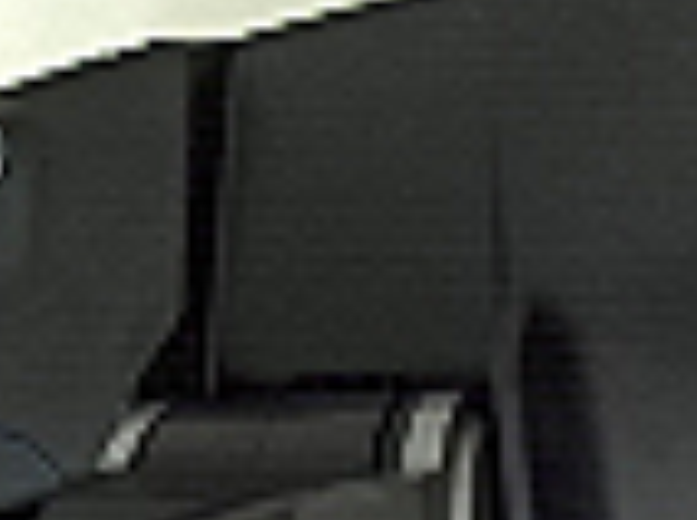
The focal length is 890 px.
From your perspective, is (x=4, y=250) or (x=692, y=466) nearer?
(x=692, y=466)

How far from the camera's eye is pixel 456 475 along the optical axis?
1.163 feet

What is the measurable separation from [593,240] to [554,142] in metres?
0.052

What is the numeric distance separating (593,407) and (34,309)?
35.4cm

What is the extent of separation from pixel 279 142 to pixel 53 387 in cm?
21.1

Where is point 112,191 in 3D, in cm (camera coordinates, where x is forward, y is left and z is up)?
(55.9, 15.2, 4.4)

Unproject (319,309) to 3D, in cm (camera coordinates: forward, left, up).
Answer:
(51.6, 1.8, -2.8)

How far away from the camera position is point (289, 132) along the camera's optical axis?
22.07 inches

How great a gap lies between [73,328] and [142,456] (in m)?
0.171

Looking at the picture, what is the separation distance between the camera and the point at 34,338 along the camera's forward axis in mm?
562

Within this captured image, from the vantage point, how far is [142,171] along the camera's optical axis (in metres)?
0.553

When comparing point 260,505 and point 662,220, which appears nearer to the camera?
point 260,505

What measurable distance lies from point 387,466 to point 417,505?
0.022 metres

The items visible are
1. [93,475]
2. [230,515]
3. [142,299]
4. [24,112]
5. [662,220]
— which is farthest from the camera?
[24,112]

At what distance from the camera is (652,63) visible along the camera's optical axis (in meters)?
0.430

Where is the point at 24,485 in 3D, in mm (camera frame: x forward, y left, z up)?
(544, 203, -142)

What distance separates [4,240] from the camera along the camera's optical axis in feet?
1.935

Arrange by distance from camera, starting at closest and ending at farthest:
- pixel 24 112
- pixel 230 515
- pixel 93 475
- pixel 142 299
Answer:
pixel 230 515 < pixel 93 475 < pixel 142 299 < pixel 24 112

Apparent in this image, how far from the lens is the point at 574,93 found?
439mm

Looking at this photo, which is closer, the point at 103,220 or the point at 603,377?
the point at 603,377

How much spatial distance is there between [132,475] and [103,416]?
160 millimetres

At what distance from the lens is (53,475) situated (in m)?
0.533

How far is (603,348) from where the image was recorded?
1.353 feet
